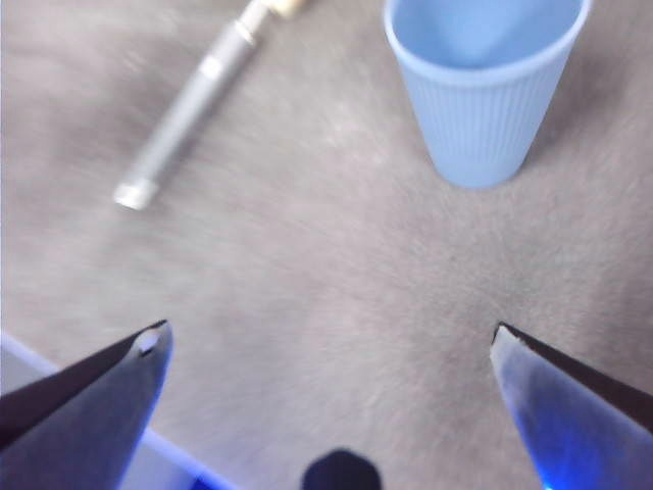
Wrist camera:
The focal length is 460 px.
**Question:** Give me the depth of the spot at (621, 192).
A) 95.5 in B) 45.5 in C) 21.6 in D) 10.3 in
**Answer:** D

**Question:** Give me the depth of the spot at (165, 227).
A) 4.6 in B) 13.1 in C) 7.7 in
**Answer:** B

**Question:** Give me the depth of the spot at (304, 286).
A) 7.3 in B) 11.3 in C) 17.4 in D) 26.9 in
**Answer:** B

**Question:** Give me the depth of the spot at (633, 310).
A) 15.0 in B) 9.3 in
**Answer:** B

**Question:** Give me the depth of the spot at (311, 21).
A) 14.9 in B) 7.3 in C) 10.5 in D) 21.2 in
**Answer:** A

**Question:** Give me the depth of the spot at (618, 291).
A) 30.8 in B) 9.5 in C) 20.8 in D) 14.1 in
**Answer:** B

